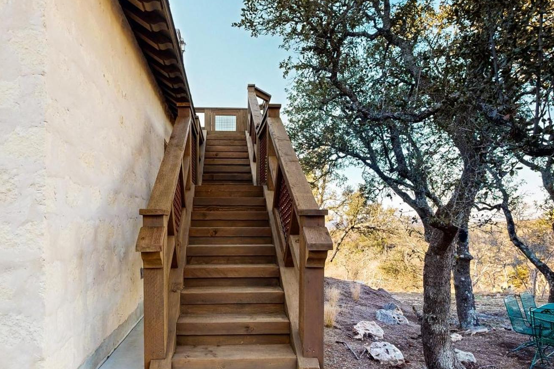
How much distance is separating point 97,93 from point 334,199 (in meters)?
10.9

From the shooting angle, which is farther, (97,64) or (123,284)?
(123,284)

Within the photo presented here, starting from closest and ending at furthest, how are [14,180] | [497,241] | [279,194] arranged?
[14,180] < [279,194] < [497,241]

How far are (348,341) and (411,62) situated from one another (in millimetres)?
5209

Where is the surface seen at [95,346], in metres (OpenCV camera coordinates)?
(-1.45, 1.29, 2.43)

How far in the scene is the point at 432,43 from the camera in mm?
5243

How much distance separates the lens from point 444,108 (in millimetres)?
3829

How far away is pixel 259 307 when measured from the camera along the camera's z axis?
296 centimetres

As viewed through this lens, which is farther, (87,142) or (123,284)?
(123,284)

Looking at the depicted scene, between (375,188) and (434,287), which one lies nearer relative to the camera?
(434,287)

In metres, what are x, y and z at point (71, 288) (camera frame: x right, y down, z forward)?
(-1.38, 0.70, 2.06)

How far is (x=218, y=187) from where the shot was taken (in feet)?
16.1

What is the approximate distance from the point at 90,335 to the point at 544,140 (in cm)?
390

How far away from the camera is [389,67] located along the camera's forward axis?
5.83 meters

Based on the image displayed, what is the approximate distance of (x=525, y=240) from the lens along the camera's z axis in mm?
14862

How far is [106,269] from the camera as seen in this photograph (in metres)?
2.78

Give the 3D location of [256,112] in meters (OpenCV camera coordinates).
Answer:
(-0.42, -1.24, 6.16)

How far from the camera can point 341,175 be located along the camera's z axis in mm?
8620

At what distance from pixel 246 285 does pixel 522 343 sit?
7.67m

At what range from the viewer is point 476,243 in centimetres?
1900

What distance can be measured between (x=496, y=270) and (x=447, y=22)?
2116cm

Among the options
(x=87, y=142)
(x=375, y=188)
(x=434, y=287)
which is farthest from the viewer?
(x=375, y=188)

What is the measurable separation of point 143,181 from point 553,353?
8317 mm
